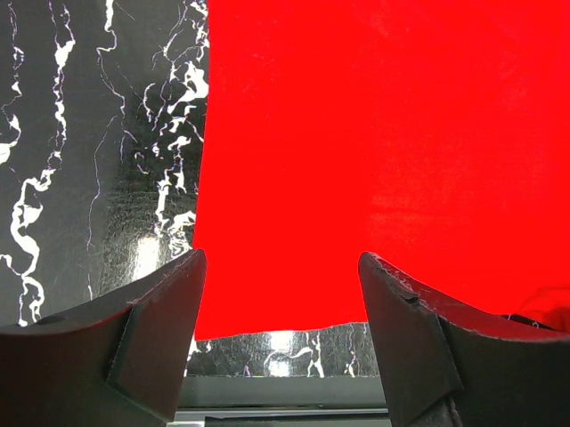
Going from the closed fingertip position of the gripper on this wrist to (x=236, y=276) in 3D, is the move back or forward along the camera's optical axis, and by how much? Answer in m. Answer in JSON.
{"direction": "forward", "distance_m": 0.197}

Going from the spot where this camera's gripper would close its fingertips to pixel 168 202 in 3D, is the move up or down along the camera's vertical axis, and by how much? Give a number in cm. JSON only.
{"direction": "up", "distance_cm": 3.3}

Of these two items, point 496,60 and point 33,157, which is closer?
point 33,157

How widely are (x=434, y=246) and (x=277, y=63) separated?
0.872 ft

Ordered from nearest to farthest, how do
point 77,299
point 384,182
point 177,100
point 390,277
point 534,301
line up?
1. point 390,277
2. point 77,299
3. point 177,100
4. point 384,182
5. point 534,301

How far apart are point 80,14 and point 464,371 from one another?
0.423 meters

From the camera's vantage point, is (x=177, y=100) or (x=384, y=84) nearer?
(x=177, y=100)

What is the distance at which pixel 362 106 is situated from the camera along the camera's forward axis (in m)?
0.386

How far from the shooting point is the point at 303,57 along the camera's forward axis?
376 mm

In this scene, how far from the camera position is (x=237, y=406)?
34.6 centimetres

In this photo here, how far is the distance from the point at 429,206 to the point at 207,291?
0.853 ft

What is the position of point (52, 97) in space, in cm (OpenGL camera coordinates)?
(-22.1, 11.3, -32.4)

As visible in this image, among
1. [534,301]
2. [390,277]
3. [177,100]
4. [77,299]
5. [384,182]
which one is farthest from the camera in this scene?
[534,301]

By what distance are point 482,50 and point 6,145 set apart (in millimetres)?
527

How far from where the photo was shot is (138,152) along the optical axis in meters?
0.337

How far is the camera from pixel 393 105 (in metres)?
0.393

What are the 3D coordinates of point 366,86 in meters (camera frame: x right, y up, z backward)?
(0.090, 0.146, -0.389)

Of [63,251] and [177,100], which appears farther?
[177,100]

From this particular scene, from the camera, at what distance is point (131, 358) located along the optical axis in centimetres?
7.9

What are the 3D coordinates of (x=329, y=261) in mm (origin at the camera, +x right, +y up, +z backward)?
(46, -47, -366)

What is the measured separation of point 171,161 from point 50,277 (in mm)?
153

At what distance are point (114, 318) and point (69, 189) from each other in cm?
30.0

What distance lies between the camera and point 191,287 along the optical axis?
0.128m

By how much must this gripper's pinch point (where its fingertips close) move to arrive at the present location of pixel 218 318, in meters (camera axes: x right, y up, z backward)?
(-0.064, -0.080, -0.191)

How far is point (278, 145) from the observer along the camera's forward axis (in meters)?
0.364

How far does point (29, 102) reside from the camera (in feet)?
1.050

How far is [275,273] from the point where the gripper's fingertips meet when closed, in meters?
0.209
